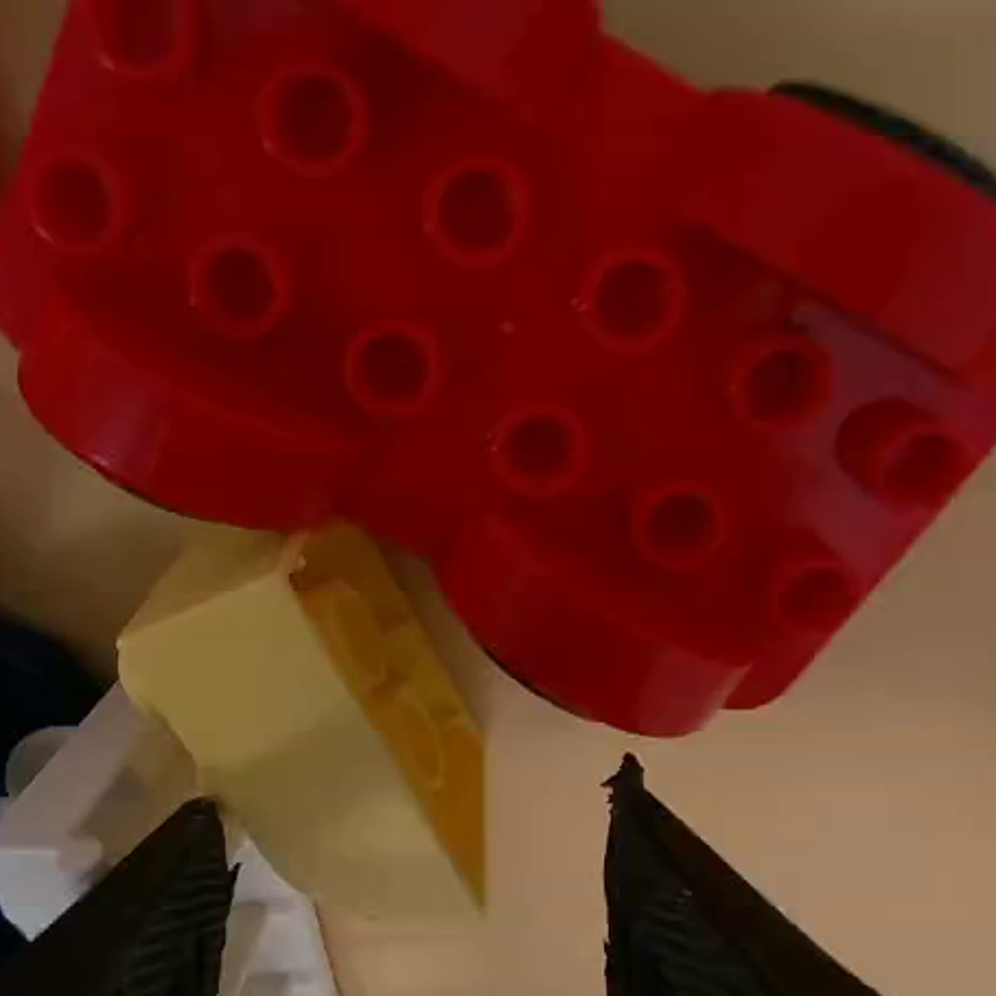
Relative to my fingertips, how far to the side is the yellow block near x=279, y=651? It's 14 mm left.
